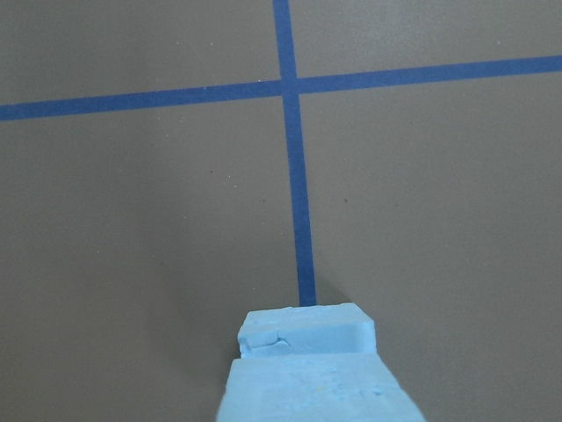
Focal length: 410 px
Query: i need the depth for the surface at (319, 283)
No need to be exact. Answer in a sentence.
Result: In camera coordinates, the surface at (319, 283) has a depth of 24cm.
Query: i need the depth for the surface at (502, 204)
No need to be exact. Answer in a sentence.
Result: In camera coordinates, the surface at (502, 204) has a depth of 24cm.
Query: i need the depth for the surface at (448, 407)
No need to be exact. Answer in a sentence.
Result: In camera coordinates, the surface at (448, 407) has a depth of 23cm.
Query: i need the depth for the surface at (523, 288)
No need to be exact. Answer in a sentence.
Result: In camera coordinates, the surface at (523, 288) has a depth of 23cm.
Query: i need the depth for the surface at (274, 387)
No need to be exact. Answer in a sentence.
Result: In camera coordinates, the surface at (274, 387) has a depth of 14cm.
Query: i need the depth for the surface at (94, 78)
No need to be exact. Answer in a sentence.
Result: In camera coordinates, the surface at (94, 78) has a depth of 25cm.
